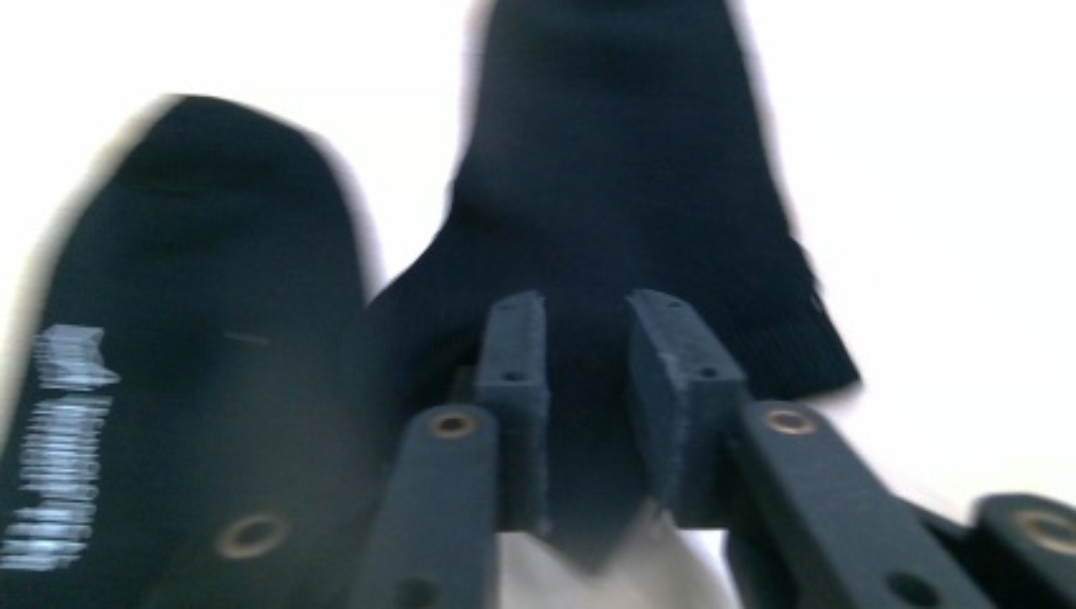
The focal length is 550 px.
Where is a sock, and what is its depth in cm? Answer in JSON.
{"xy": [181, 470], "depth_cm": 9.1}
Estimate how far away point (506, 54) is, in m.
0.164
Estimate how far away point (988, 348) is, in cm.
11.5
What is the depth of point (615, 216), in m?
0.126
